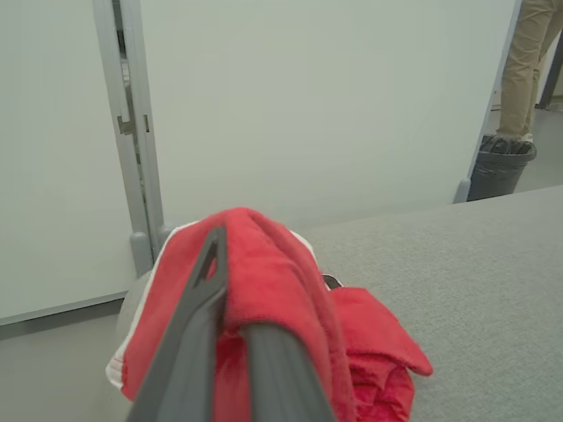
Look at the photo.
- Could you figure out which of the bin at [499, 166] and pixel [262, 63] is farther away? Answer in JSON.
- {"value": "bin at [499, 166]"}
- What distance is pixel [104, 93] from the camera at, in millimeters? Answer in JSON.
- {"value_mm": 599}
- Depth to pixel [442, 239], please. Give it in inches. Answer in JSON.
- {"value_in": 19.4}
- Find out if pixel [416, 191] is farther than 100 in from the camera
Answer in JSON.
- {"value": false}
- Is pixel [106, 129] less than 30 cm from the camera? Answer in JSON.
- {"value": false}
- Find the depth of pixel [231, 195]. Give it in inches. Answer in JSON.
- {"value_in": 32.3}
